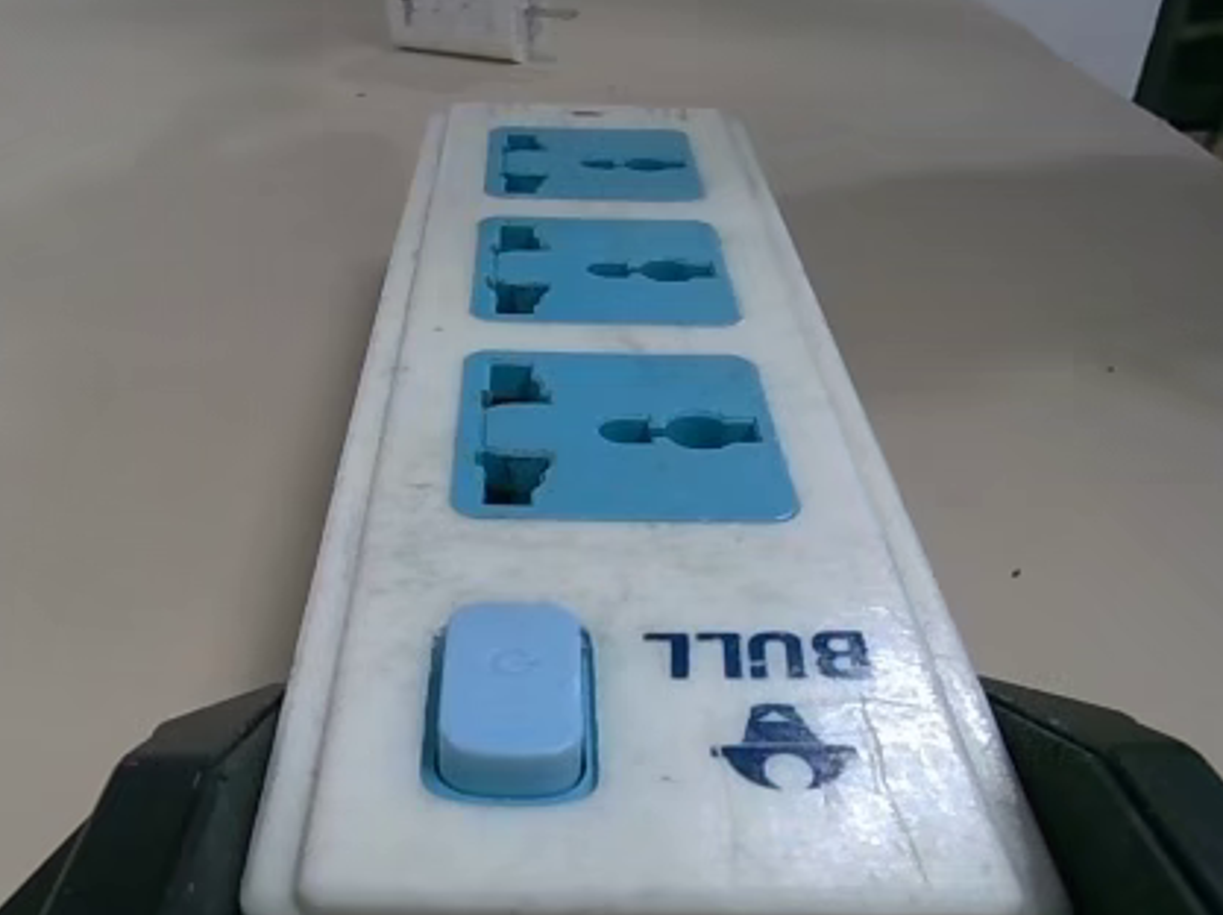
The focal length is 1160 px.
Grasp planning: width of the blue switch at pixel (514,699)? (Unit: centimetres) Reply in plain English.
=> Side to side, the width of the blue switch at pixel (514,699) is about 1.1 centimetres.
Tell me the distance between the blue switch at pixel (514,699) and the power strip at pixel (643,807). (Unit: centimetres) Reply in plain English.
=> The vector from the blue switch at pixel (514,699) to the power strip at pixel (643,807) has a length of 1.2 centimetres.
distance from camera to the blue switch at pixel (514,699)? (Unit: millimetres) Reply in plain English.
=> In camera coordinates, the blue switch at pixel (514,699) has a depth of 84 millimetres.
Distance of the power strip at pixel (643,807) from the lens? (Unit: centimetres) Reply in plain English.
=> The camera is separated from the power strip at pixel (643,807) by 8.1 centimetres.
